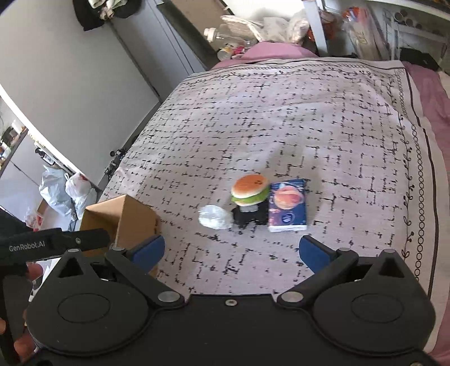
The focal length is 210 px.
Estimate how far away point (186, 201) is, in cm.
39.7
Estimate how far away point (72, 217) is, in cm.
129.8
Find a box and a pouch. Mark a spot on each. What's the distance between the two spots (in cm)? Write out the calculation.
Box: pixel (124, 217), depth ~ 30.4 cm
Pouch: pixel (215, 217), depth ~ 29.4 cm
Difference across the image ~ 15.0 cm
Depth difference = 30.4 - 29.4 = 1.0 cm
Distance = sqrt(difference across the image**2 + depth difference**2) = sqrt(15.0**2 + 1.0**2) = 15.0 cm
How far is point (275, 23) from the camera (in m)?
0.671
